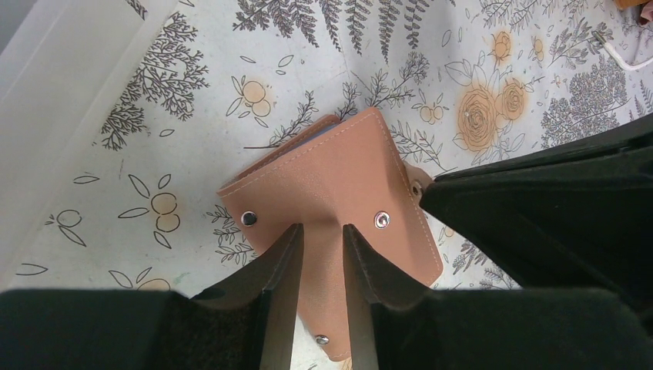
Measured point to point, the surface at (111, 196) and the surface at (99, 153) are 0.6 inches apart.
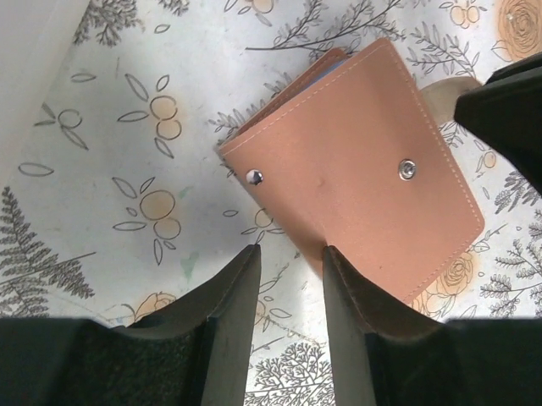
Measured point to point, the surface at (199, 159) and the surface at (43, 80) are 2.2 inches apart.
